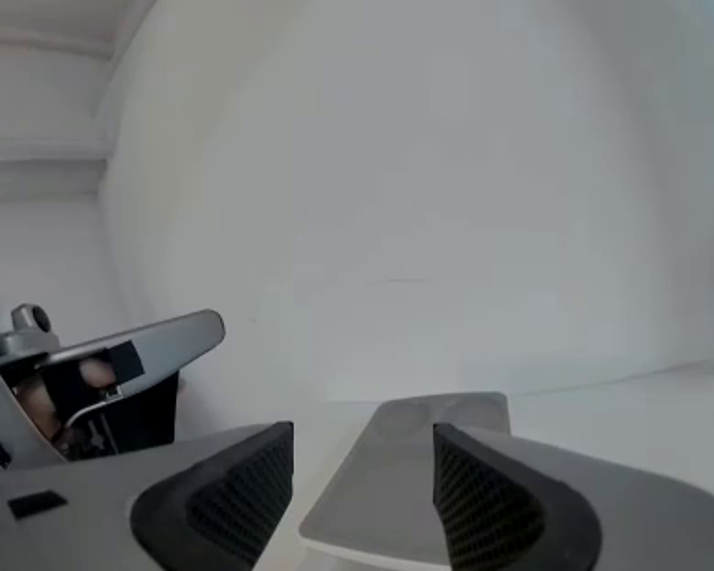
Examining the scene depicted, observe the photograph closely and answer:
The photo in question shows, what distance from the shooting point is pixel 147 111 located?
82.6cm

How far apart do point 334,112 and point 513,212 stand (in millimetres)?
375

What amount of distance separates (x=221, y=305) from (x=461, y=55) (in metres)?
0.836

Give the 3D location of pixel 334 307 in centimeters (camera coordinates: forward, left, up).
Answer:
(58.4, 4.7, -4.7)

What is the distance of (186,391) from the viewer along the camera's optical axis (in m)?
1.065

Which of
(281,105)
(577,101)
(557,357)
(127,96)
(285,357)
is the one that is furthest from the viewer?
(127,96)

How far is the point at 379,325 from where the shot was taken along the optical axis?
54.3 cm

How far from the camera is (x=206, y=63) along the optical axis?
631mm

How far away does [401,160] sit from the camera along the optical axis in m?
0.457

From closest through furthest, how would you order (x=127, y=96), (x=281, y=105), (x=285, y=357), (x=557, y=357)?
(x=557, y=357), (x=281, y=105), (x=285, y=357), (x=127, y=96)

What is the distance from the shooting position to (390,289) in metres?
0.515

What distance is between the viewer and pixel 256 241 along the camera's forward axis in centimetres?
65.6

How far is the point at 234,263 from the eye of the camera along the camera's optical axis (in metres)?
0.713

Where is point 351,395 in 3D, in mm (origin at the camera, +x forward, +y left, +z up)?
(614, 13, -255)

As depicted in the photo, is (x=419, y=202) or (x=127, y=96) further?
(x=127, y=96)

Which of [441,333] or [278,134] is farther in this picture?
[278,134]

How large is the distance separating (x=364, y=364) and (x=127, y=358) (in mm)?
503

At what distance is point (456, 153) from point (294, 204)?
13.43 inches

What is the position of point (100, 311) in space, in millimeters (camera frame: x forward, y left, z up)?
(1198, 1415, -135)

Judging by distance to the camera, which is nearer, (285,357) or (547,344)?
(547,344)

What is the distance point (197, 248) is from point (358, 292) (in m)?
0.569

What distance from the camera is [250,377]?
788 millimetres

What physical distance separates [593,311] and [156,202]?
4.165ft
